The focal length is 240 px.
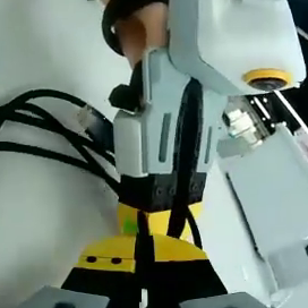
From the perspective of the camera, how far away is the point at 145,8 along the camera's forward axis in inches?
4.96

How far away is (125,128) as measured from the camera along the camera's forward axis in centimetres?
12.7

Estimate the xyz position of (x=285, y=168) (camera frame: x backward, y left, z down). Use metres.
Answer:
(-0.710, -0.435, 0.060)

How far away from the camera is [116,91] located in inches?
6.65

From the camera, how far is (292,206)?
0.644 meters

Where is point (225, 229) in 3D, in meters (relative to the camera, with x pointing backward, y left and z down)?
(-0.449, -0.142, 0.154)

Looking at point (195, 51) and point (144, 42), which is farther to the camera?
point (144, 42)

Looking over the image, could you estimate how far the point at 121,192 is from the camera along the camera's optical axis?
0.142 meters

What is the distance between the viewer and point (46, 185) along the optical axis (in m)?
0.121

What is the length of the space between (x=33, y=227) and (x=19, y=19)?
0.164m

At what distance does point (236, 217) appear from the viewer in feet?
2.094

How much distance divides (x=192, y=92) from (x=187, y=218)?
8.6 cm

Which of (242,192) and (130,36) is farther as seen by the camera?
(242,192)

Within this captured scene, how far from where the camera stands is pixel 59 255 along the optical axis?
10.6cm

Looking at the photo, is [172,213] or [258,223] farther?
[258,223]

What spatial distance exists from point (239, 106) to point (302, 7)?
2.291 m

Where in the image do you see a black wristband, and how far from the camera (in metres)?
(136, 5), 0.126 metres

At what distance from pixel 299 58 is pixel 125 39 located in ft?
0.384
